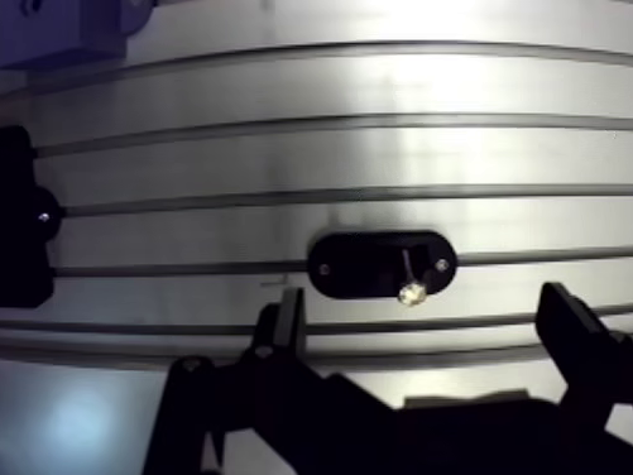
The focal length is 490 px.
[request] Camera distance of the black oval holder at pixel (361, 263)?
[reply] 32.9 centimeters
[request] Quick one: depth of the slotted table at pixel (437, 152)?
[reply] 31.9 centimeters
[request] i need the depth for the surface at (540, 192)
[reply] 32.4 centimeters
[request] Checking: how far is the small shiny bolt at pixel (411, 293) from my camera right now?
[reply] 29.1 centimeters
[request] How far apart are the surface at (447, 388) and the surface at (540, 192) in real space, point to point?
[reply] 16.4 centimeters
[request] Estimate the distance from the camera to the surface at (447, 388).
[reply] 35.3 centimeters
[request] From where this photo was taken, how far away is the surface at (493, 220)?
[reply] 32.8 centimeters
